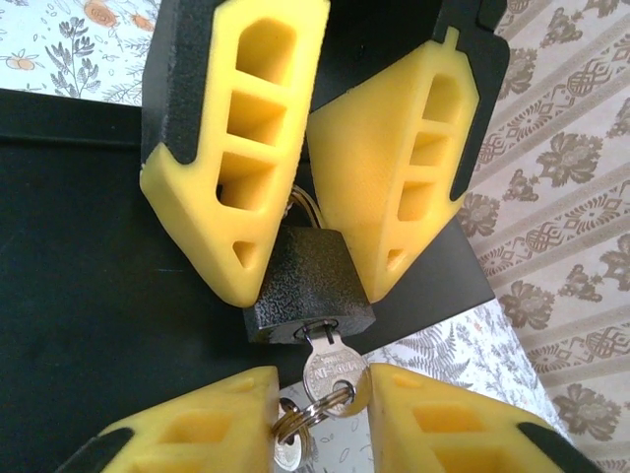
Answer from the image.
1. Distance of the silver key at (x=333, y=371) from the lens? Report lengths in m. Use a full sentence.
The estimated depth of the silver key at (x=333, y=371) from the camera is 0.085 metres.
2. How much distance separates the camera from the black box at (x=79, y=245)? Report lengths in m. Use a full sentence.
As far as I can tell, the black box at (x=79, y=245) is 0.090 metres from the camera.
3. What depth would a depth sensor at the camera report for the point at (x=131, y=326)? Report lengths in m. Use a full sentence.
In this image, the depth of the point at (x=131, y=326) is roughly 0.088 metres.
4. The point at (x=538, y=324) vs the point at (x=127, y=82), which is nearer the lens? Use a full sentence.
Of the two, the point at (x=538, y=324) and the point at (x=127, y=82), the one nearest the camera is the point at (x=127, y=82).
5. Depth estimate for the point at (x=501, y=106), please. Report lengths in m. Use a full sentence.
The point at (x=501, y=106) has a depth from the camera of 0.523 metres.
